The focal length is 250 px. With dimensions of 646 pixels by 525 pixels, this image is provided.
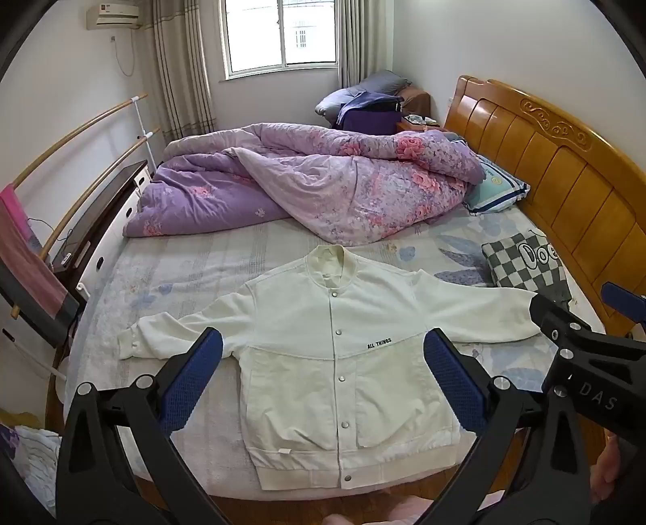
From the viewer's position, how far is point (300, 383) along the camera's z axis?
20.72 inches

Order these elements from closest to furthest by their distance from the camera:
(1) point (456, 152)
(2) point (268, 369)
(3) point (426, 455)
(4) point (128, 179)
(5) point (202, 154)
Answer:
1. (3) point (426, 455)
2. (2) point (268, 369)
3. (1) point (456, 152)
4. (5) point (202, 154)
5. (4) point (128, 179)

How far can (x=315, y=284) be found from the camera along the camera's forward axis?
0.725 m

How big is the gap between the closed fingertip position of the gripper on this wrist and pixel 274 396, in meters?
0.474

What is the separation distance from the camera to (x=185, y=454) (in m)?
0.388

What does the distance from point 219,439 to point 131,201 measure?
2130 millimetres

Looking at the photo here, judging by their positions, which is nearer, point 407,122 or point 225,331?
point 225,331

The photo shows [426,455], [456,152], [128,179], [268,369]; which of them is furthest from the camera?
[128,179]

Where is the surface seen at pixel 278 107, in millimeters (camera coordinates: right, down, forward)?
(-601, -2080, 2801)

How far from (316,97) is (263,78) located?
2.511 ft

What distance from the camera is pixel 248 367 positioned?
1.791 ft

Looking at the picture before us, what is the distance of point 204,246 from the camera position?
2.851ft

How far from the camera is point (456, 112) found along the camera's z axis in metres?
1.388

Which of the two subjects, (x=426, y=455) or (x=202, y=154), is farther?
(x=202, y=154)

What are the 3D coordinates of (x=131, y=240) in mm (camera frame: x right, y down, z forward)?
(-907, -111, 918)

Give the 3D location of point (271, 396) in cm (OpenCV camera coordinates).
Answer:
(-12.0, 30.5, 50.5)

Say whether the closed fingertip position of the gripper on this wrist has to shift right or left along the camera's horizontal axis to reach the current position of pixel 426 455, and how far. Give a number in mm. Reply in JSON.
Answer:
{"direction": "right", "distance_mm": 222}

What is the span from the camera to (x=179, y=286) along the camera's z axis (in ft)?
2.422

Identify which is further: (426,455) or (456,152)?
(456,152)

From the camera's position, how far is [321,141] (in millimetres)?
1087

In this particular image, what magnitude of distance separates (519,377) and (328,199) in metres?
0.867

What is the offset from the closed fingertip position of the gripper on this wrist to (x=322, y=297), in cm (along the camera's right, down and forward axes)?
(-0.2, 5.9, 55.1)

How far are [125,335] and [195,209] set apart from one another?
0.568 meters

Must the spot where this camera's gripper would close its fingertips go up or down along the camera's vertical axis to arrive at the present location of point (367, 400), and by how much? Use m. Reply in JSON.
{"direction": "down", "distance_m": 0.271}

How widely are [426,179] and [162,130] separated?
3459 mm

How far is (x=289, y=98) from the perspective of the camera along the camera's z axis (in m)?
2.737

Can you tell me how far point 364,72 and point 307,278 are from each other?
3085 mm
